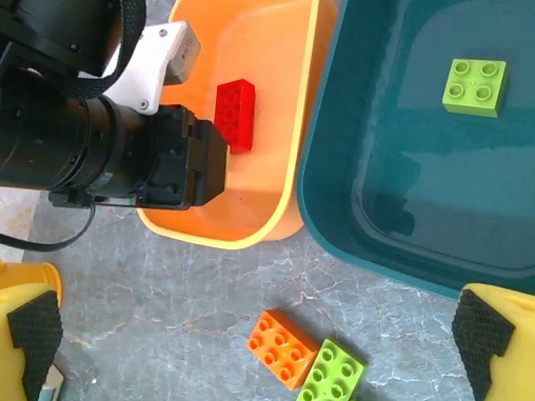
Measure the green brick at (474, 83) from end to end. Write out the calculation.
Real span ≈ 3.4 cm
Edges: (471, 113), (478, 60)
Span in pixels = √((478 - 471)² + (113 - 60)²) = 53 px
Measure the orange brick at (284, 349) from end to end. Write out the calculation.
Real span ≈ 4.7 cm
Edges: (257, 325), (308, 371)
Span in pixels = √((308 - 257)² + (371 - 325)²) = 69 px
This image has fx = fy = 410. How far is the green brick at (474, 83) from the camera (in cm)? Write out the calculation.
Depth = focal length × real span / span in pixels = 410 × 3.4 / 53 = 26.3 cm
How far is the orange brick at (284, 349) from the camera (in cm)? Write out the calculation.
Depth = focal length × real span / span in pixels = 410 × 4.7 / 69 = 27.9 cm
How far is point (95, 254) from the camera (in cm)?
48.0
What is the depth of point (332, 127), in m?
0.289
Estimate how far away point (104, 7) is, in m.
0.172
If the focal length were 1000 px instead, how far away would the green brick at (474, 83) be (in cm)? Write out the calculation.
Depth = focal length × real span / span in pixels = 1000 × 3.4 / 53 = 64.2 cm
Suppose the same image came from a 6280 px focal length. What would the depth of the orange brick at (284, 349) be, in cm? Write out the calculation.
Depth = focal length × real span / span in pixels = 6280 × 4.7 / 69 = 427.8 cm
